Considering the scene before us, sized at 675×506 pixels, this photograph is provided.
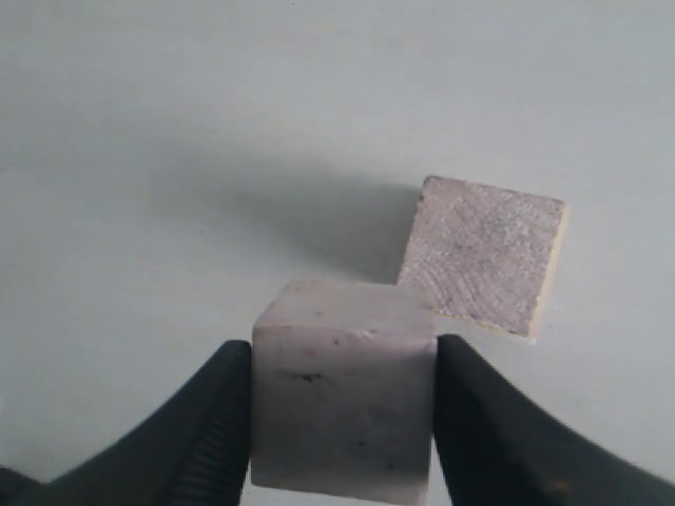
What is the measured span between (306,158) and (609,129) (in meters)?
0.215

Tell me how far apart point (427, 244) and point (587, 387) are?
0.747ft

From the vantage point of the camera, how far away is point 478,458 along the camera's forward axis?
3.25 inches

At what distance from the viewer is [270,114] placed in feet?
1.391

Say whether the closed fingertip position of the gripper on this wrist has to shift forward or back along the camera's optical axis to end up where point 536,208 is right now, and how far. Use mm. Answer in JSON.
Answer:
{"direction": "forward", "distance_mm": 61}

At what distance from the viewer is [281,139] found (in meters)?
0.420

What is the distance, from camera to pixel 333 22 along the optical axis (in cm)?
41.1

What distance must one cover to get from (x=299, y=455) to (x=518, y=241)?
0.441ft

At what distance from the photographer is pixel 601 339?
1.137 feet

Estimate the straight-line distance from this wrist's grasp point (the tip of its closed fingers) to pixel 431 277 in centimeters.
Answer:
8.0

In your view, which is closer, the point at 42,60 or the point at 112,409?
the point at 112,409

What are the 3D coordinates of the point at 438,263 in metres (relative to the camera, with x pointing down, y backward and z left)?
(0.011, -0.190, -0.037)

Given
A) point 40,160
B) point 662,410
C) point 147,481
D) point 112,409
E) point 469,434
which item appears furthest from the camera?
point 40,160

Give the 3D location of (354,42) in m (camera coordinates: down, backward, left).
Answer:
(-0.148, -0.405, -0.015)

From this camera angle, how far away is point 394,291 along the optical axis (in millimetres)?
136

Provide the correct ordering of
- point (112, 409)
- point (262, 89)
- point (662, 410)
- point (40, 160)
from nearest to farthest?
point (662, 410) → point (262, 89) → point (112, 409) → point (40, 160)

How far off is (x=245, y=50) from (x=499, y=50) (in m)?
0.202

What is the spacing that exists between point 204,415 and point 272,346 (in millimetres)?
26

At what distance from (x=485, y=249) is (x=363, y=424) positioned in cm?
12.0

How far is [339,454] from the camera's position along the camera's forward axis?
9.9 centimetres

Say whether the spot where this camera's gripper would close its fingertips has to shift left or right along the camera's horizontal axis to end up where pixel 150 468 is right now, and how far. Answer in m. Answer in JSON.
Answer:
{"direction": "left", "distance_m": 0.026}

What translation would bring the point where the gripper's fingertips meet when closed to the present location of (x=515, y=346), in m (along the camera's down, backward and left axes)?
(0.045, -0.242, -0.123)

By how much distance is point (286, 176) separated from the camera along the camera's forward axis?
41.8cm

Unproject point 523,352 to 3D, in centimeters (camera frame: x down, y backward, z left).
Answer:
(8.2, -36.1, -12.9)

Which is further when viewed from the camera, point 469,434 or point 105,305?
point 105,305

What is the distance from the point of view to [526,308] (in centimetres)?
18.2

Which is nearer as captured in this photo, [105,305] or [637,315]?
[637,315]
